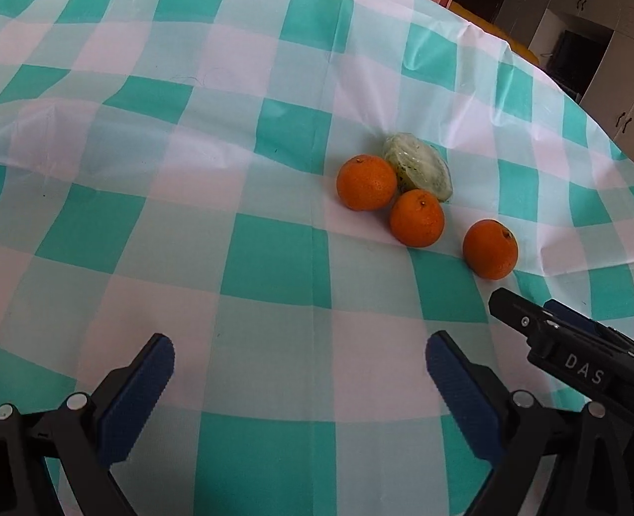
[request] distance point (337, 501) and point (304, 246)
Use cm. Tell me briefly.
[reply] They're about 13.5 cm apart.
[request] Can you tell me whether point (304, 246) or point (210, 379) is closer to the camera? Tell me briefly.
[reply] I'd say point (210, 379).
[request] Not the pixel distance, the real one: how far is point (210, 379) from point (379, 131) (cm)? Tell me briefly.
[reply] Best guess: 22.6 cm.
[request] Tell me the distance from the camera to point (337, 501). Use cm. Tell me briefly.
[reply] Somewhere near 9.7 cm.
[request] Quick sanity check: point (344, 171) more than 8 cm out from the camera? (Y/N)
[reply] Y
[request] What's the depth of point (207, 53) in this frame (cm)? Tell me briefly.
[reply] I'd estimate 19.4 cm.
[request] At what distance from the camera does point (209, 129) appear (cm)? Tell me briefly.
[reply] Point (209, 129) sits about 19.0 cm away.
